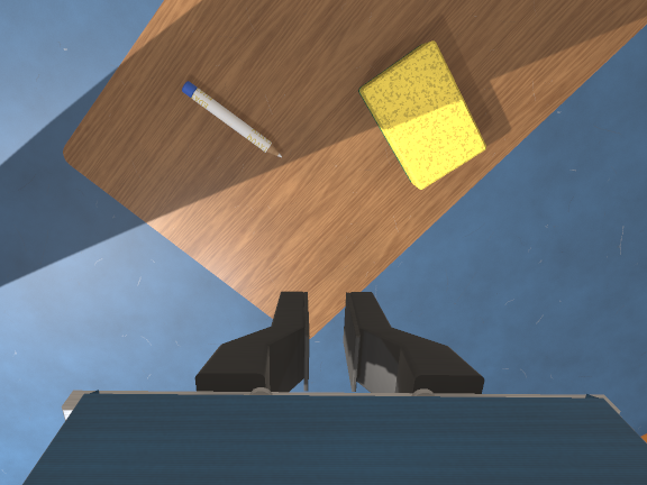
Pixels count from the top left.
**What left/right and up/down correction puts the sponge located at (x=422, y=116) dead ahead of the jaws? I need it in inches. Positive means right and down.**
(+3.8, -1.7)

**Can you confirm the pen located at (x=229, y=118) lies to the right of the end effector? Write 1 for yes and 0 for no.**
0

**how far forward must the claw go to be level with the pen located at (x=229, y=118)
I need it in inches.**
10.6

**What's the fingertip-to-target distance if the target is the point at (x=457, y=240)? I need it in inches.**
13.1

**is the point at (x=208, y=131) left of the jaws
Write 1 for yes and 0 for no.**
1

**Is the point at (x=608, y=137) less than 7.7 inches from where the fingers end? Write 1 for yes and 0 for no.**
0

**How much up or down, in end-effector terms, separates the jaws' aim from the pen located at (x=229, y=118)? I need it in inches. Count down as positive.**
-1.6

